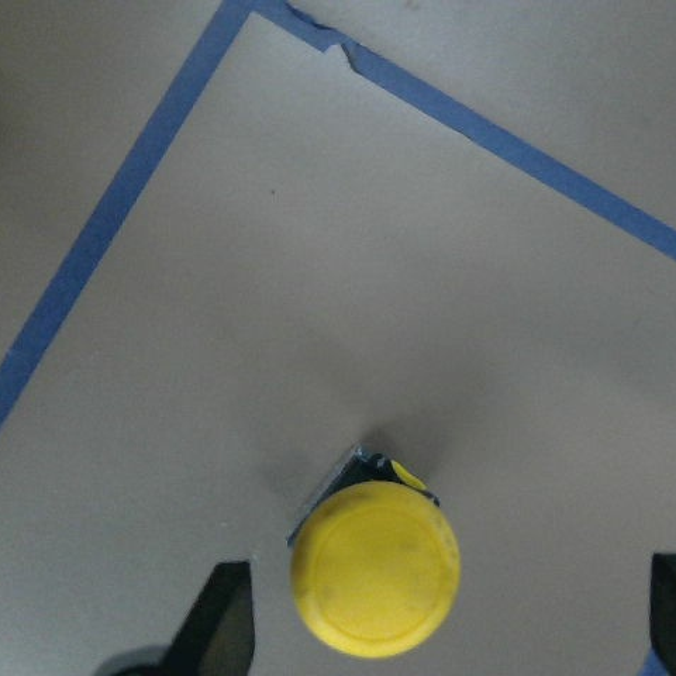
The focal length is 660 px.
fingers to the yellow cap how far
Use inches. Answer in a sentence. The gap is 0.7 in.
